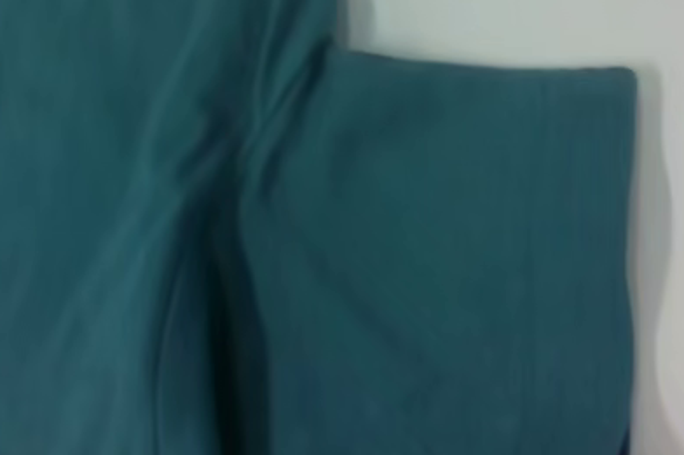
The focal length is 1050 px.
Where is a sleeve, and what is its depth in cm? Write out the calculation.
Position in the image: (424, 267)
Opposite edges: (223, 287), (627, 290)
Size in the image = √((627 - 223)² + (290 - 287)²) = 404 px
Real size ≈ 9.5 cm
Distance = focal length · real size / size in the image = 1050 · 9.5 / 404 = 24.7 cm
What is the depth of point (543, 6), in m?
0.26
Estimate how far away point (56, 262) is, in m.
0.30
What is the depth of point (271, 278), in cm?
26.3
